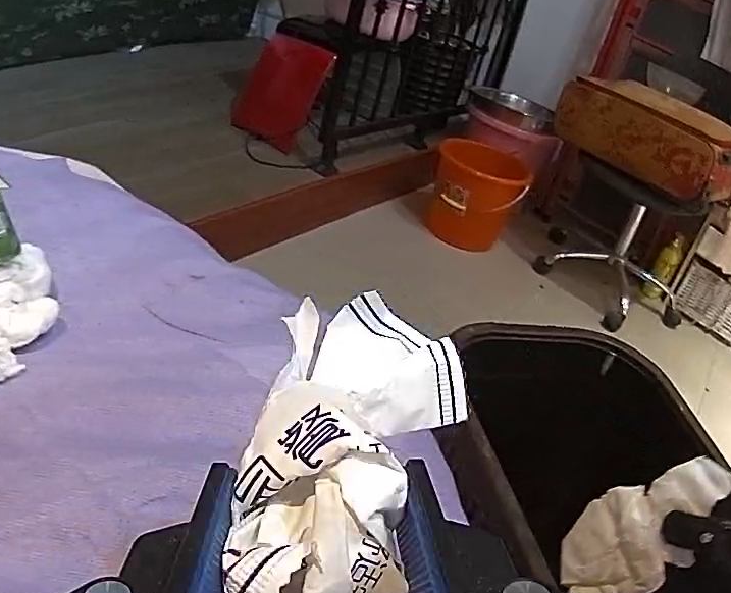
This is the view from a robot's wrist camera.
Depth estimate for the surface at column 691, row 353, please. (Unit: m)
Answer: About 1.69 m.
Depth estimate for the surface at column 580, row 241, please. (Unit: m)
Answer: About 2.02 m.
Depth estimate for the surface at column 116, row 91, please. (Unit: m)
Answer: About 1.92 m.
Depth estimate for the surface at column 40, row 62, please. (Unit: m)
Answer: About 2.04 m.
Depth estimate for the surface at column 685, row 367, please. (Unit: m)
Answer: About 1.61 m.
